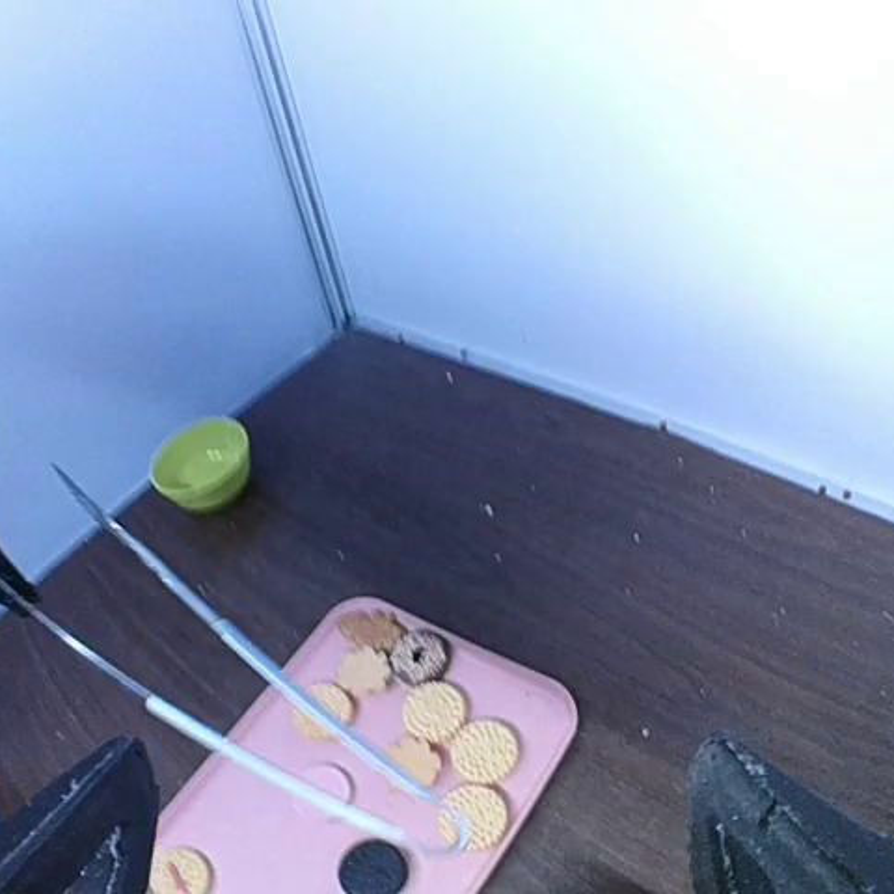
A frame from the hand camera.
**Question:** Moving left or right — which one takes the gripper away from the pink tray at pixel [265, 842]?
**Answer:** right

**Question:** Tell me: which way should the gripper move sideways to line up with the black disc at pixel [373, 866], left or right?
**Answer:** left

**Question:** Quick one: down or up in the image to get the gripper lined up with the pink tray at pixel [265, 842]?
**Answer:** down

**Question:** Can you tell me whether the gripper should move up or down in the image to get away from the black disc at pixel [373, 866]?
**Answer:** up

